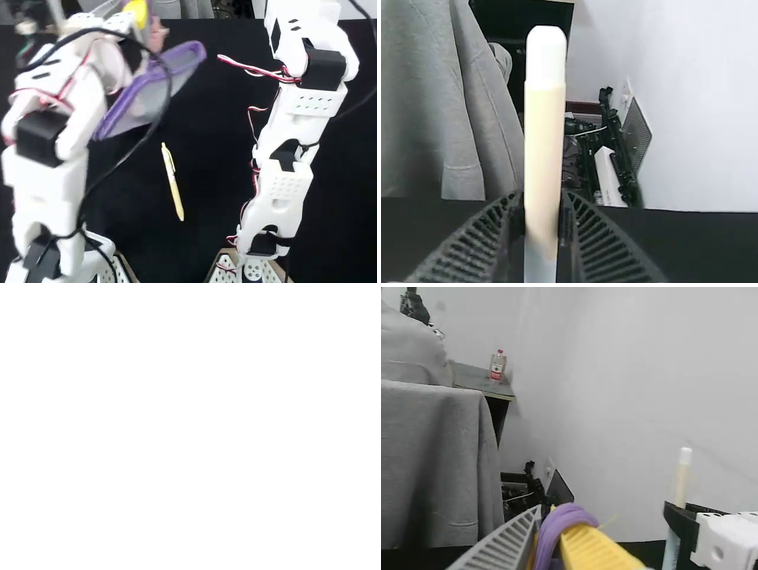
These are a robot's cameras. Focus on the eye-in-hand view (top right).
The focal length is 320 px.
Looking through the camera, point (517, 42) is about 160.8 centimeters away.
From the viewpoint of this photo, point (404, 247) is 39.9 centimeters away.
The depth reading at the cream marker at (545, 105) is 11.3 centimeters.
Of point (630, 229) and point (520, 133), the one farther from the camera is point (520, 133).
